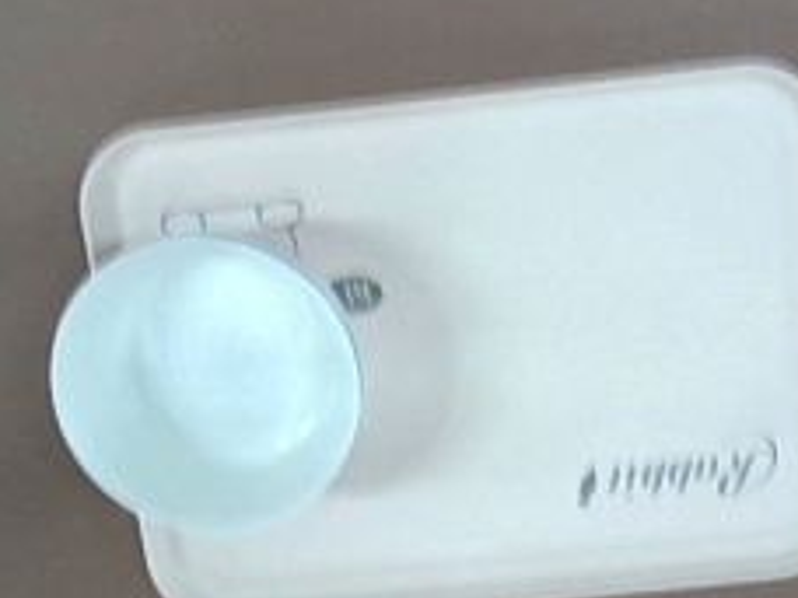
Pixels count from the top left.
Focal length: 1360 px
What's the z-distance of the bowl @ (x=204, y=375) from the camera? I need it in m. 0.561 metres.
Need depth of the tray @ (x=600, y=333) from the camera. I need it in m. 0.569 metres.
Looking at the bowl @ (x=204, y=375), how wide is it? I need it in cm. 12.0 centimetres.
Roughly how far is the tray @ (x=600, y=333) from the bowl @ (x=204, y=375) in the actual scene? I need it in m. 0.165 metres.
